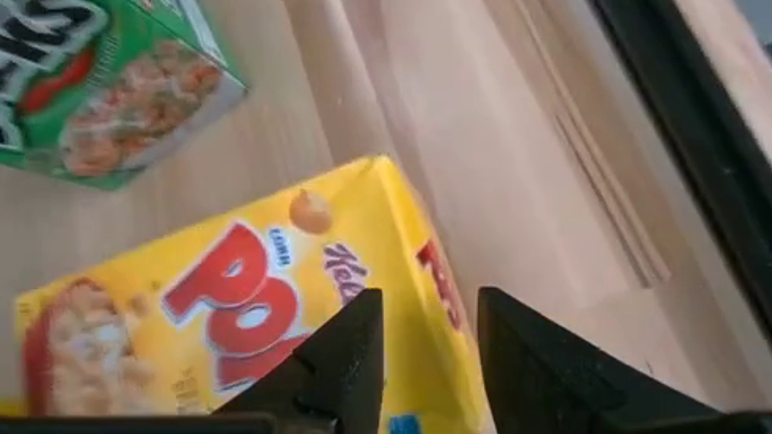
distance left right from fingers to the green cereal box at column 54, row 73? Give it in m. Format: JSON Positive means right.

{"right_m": -0.105}

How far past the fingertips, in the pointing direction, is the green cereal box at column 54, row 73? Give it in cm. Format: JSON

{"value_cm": 5.2}

